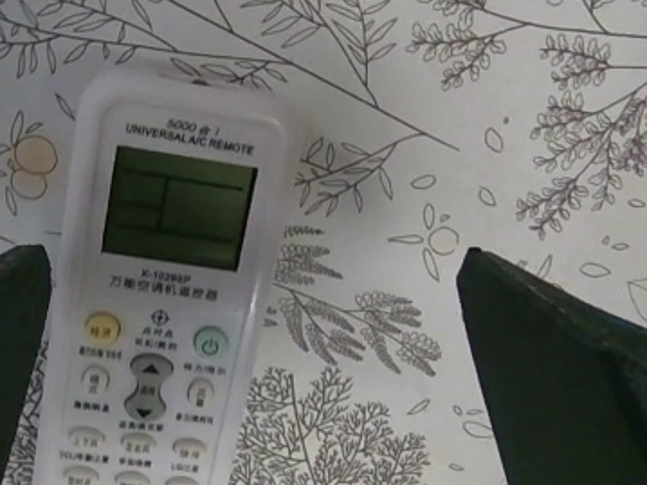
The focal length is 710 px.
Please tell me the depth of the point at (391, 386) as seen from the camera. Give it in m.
It's 0.207 m away.
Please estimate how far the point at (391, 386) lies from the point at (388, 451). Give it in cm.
It's about 2.2 cm.
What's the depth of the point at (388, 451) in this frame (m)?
Approximately 0.215 m.
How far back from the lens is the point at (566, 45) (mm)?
Close to 177 mm.
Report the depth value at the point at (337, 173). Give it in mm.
180 mm from the camera.
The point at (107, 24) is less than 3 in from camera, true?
no
